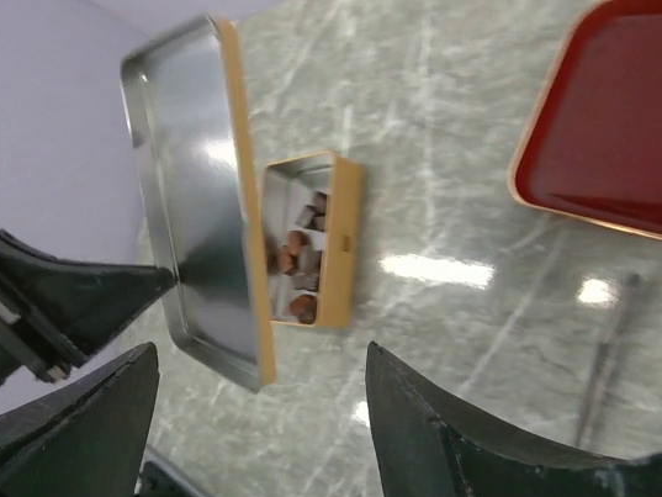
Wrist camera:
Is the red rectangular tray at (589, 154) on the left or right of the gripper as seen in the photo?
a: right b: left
a
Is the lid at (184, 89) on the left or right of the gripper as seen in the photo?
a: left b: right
a
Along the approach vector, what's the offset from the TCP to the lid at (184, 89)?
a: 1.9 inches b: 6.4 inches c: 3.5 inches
b
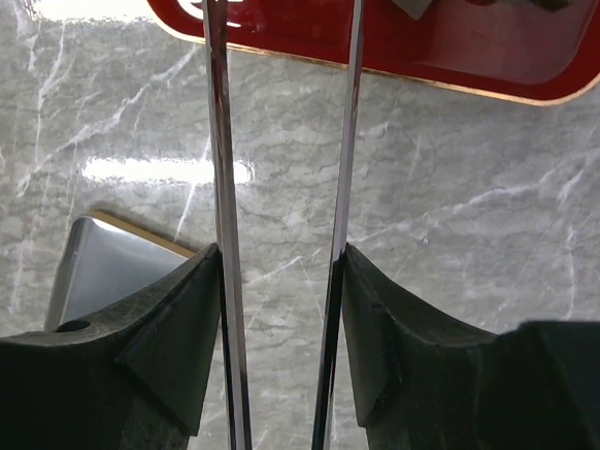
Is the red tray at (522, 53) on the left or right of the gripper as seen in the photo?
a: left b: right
b
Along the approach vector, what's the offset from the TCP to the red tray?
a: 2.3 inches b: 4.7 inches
b
